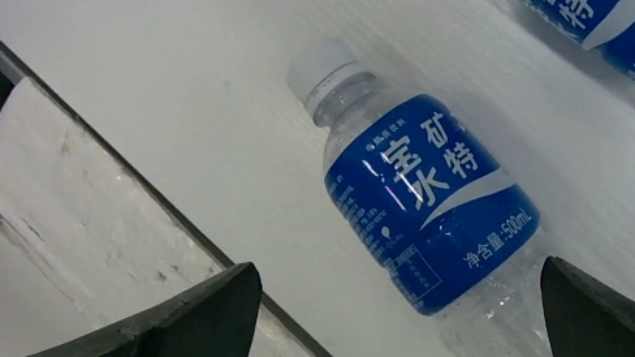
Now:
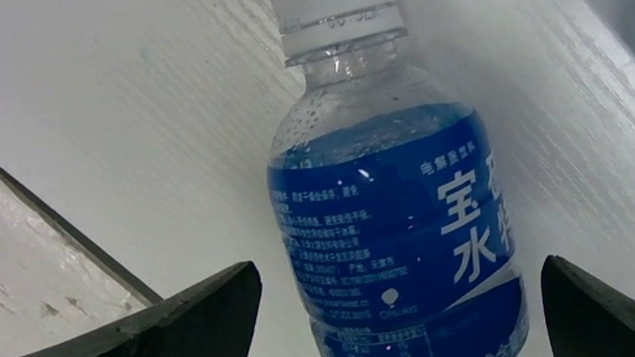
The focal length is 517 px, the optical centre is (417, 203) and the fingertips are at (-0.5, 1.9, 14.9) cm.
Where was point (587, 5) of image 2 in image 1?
[497, 9]
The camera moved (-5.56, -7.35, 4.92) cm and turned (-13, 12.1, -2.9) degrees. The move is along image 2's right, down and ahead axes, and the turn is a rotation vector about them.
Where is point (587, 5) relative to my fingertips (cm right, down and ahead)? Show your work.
In image 1: (497, 9)
Lens distortion: small
Without the rotation = (497, 9) rotated by (13, -12.1, 2.9) degrees = (404, -134)
Parallax in x = 404 - 587 = -183 px
Pixels from centre = 404 - 417 = -13 px
Depth = (focal length * move right - pixels from centre * move ahead) / parallax = (517 * (-5.56) - (-13) * 4.92) / (-183) = (-2874.52 - (-63.96)) / (-183) = -2810.56 / (-183) = 15.4 cm
Right of the camera = (x - centre x) * depth / focal length = (587 - 417) * 15.4 / 517 = 5.1 cm
Down from the camera = (y - centre y) * depth / focal length = (5 - 203) * 15.4 / 517 = -5.9 cm
Offset = (right, down, depth) - fingertips = (5.1, -5.9, 15.4) - (-0.5, 1.9, 14.9) = (5.6, -7.8, 0.5) cm
Would the fingertips close on that exact spot? no
